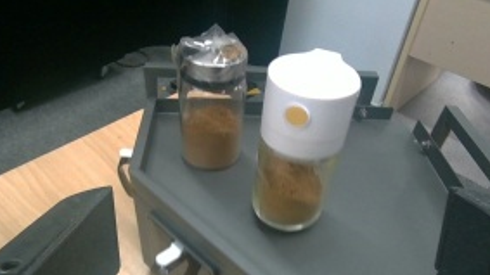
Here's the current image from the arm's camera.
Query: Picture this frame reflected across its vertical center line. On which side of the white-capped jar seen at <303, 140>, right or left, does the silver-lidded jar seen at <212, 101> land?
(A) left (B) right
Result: B
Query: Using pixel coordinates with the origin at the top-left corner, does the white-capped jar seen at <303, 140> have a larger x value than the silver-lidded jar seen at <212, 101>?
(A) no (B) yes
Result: B
